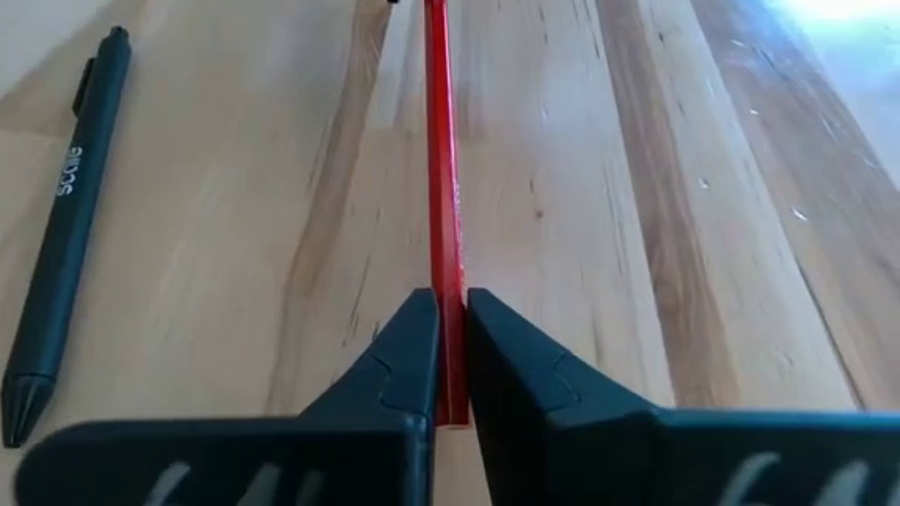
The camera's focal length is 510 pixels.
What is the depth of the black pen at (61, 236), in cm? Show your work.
True span ≈ 1.0 cm
Opposite edges: (45, 232), (86, 243)
Apparent span = √((86 - 45)² + (243 - 232)²) = 42 px
Distance from the camera = focal length · true span / apparent span = 510 · 1.0 / 42 = 12.1 cm
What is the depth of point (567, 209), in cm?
15.2
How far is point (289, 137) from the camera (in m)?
0.165
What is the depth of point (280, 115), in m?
0.171
